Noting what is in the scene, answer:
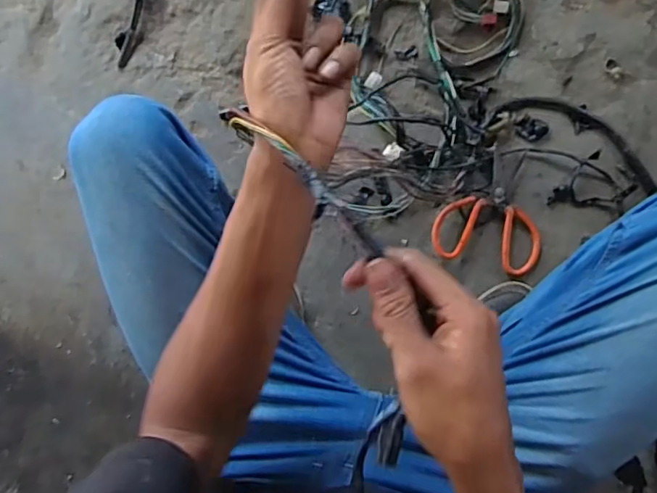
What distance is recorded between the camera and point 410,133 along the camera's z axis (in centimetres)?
79.0

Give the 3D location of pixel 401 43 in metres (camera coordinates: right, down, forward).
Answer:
(0.109, -0.304, 0.815)

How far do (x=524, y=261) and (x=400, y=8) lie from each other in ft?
1.38

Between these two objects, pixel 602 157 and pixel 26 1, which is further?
pixel 26 1

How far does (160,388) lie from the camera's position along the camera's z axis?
1.437 ft

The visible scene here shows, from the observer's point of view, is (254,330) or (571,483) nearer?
(254,330)

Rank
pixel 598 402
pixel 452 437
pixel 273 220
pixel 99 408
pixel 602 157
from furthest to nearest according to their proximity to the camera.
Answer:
pixel 99 408 → pixel 602 157 → pixel 598 402 → pixel 273 220 → pixel 452 437

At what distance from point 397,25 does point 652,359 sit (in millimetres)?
593

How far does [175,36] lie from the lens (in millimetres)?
870

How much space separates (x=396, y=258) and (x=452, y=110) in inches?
20.14

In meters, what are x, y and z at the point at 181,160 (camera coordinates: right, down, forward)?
(-0.134, -0.078, 0.497)

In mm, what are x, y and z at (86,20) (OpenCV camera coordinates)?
(-397, -370, 894)

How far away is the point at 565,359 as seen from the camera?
47.1cm

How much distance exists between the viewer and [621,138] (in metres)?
0.75

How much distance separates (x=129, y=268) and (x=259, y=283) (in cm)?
16.2

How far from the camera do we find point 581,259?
497 mm

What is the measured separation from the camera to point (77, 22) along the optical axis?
896 mm

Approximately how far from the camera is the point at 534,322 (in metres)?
0.50

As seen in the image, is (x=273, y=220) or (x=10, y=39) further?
(x=10, y=39)

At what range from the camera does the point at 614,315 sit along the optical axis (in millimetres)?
449

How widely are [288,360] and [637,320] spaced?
319 mm

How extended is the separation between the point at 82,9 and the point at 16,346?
0.56 meters

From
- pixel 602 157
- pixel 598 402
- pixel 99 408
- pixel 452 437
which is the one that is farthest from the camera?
pixel 99 408
